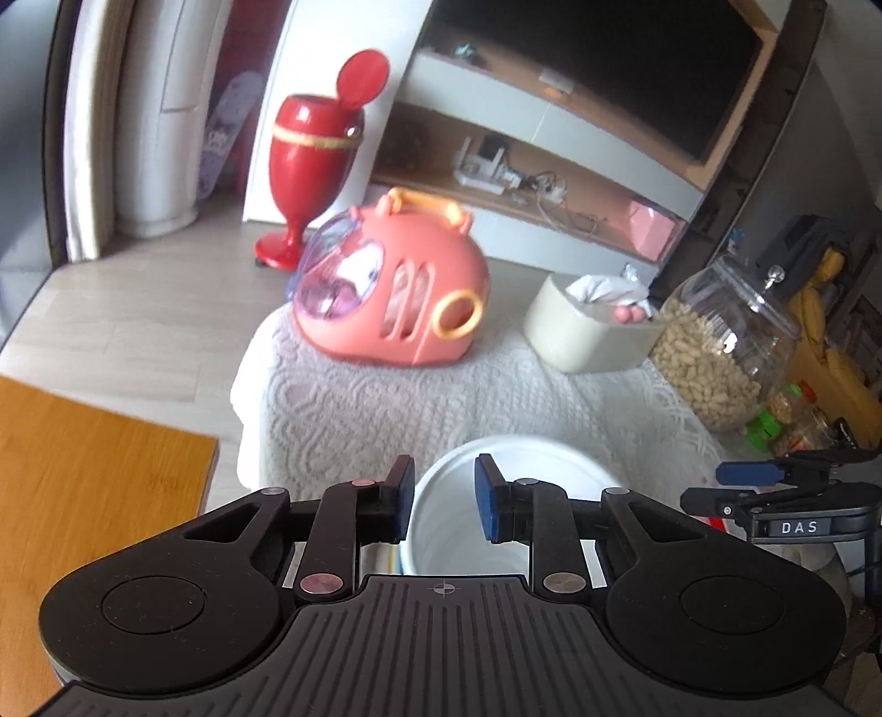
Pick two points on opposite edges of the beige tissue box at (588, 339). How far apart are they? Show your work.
Real span ≈ 10.4 cm
Edges: (575, 373), (602, 304)
Span in the image = √((602 − 575)² + (373 − 304)²) = 74 px
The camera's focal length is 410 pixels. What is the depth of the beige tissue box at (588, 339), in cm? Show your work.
Distance = focal length × real span / span in the image = 410 × 10.4 / 74 = 57.6 cm
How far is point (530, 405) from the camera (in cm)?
49.9
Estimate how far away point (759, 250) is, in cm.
213.5
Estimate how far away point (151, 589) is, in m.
0.049
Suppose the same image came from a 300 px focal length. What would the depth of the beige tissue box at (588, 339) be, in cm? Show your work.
Distance = focal length × real span / span in the image = 300 × 10.4 / 74 = 42.2 cm
